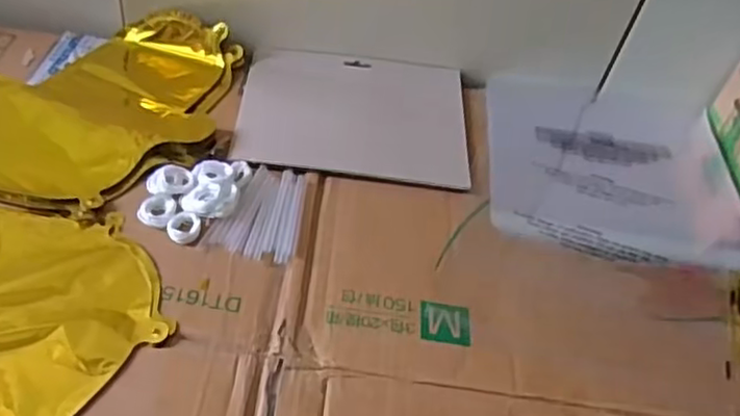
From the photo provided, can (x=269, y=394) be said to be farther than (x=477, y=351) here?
No

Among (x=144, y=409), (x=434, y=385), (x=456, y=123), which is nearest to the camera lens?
(x=144, y=409)

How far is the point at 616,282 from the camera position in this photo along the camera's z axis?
1.735 ft

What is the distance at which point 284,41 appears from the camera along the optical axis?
756 millimetres

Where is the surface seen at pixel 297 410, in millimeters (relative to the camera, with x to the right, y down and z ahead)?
(-45, 124, 414)

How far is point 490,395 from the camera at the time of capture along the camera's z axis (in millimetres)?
444

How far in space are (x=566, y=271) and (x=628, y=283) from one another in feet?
0.144

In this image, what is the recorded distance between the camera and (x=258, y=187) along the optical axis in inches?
20.98

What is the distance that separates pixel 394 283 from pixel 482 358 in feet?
0.264

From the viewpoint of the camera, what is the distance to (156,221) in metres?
0.499

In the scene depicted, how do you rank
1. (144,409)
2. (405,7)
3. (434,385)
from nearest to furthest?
(144,409) < (434,385) < (405,7)

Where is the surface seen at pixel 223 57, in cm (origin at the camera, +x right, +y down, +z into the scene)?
(-14.0, -14.2, 65.1)

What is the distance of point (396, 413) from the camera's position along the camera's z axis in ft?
1.396

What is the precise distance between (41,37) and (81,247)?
297 millimetres

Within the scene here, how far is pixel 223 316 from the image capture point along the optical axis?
17.85 inches

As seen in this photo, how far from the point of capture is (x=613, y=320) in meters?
0.505

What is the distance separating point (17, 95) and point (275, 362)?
344mm

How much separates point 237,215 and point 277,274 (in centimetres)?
6.0

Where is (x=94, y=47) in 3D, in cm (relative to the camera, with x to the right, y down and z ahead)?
(-26.9, -15.7, 65.4)

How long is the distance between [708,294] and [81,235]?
18.07 inches

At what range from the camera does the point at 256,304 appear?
18.28 inches

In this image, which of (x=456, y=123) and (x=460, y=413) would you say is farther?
(x=456, y=123)
